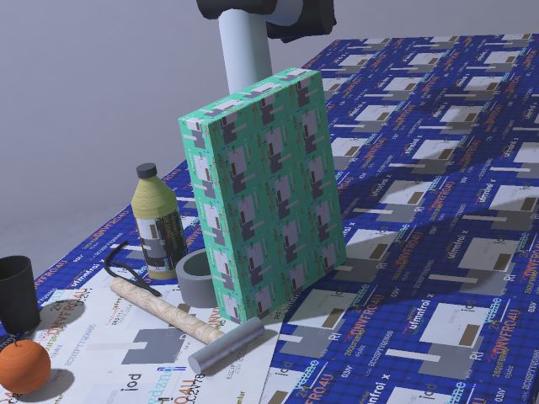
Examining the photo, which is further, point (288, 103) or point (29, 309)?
point (29, 309)

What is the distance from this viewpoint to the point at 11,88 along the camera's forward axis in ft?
12.274

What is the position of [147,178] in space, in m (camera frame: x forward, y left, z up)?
(1.325, 0.183, 0.036)

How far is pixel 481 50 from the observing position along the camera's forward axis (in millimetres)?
2186

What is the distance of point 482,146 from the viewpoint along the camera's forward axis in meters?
1.648

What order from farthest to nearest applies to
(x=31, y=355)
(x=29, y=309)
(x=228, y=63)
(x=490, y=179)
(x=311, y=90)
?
(x=490, y=179) → (x=228, y=63) → (x=29, y=309) → (x=311, y=90) → (x=31, y=355)

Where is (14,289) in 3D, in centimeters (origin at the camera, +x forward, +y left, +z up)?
(125.8, 36.3, -12.4)

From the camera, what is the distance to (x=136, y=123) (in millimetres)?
3857

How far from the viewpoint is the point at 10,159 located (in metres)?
3.868

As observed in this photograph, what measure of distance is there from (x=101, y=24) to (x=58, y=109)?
42.0cm

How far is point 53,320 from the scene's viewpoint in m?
1.314

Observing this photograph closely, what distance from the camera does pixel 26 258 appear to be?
1.298 metres

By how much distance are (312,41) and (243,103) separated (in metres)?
2.716

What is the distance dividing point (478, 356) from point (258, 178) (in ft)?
1.181

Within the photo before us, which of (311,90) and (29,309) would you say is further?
(29,309)

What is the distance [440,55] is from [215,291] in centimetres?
120.5

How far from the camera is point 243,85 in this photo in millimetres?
1371
